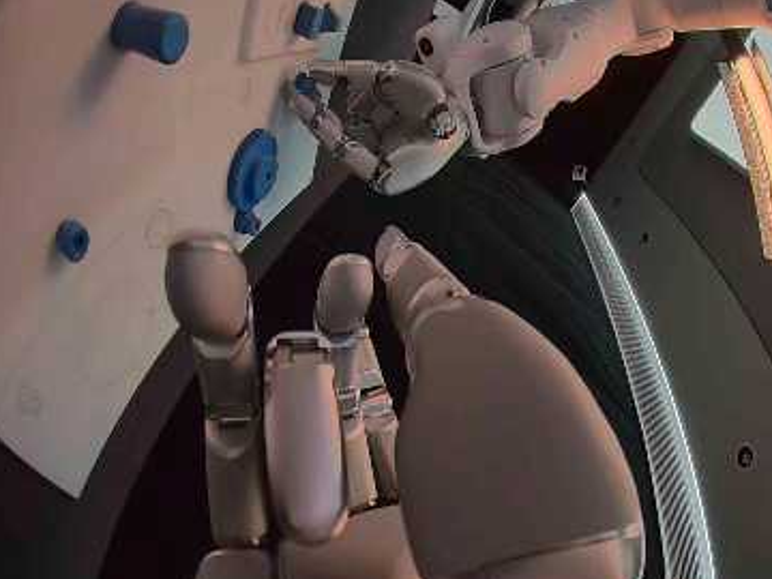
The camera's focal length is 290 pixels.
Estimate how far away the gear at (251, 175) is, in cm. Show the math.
Actual size ≈ 5.9 cm
Edges: (240, 211), (266, 133)
Apparent size = √((266 - 240)² + (211 - 133)²) = 82 px
Distance = focal length · actual size / apparent size = 290 · 5.9 / 82 = 20.9 cm
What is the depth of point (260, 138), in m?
0.200
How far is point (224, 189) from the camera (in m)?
0.194
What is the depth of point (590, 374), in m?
1.409
